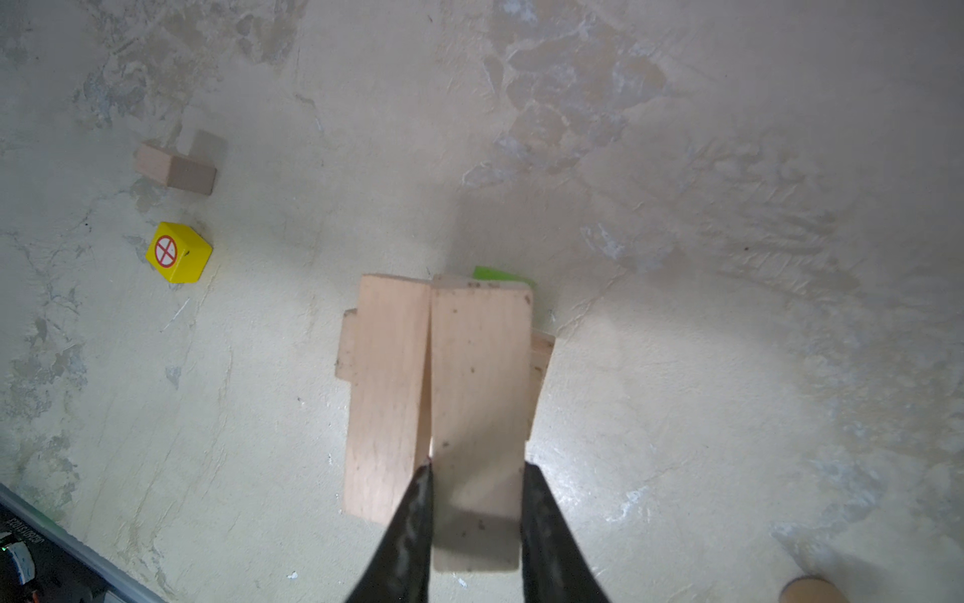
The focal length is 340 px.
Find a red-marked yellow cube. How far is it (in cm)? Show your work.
Pixel: (178, 252)
Edge pixels: (166, 278), (190, 227)
Size in the image = √((190 − 166)² + (278 − 227)²) = 56 px
Actual size ≈ 3.7 cm
Depth = focal length × actual size / size in the image = 340 × 3.7 / 56 = 22.5 cm
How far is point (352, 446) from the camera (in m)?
0.111
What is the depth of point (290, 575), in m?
0.247
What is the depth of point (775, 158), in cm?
16.5
